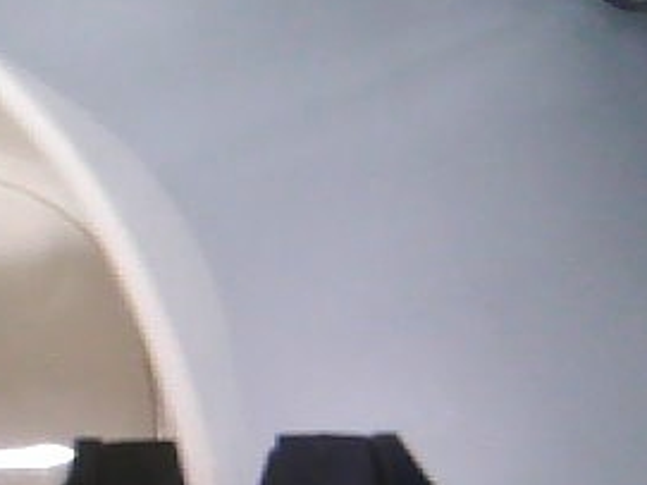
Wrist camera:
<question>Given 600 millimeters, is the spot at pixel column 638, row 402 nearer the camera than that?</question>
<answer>No.</answer>
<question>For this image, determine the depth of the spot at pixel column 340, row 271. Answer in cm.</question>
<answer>About 130.5 centimeters.</answer>
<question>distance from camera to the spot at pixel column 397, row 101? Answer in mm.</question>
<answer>The spot at pixel column 397, row 101 sits about 1465 millimeters away.</answer>
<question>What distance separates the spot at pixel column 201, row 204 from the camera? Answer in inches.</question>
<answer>I'd say 53.5 inches.</answer>
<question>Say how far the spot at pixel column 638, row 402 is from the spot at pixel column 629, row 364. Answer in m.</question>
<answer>Roughly 0.044 meters in a straight line.</answer>
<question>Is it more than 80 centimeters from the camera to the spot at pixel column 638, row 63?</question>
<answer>Yes.</answer>
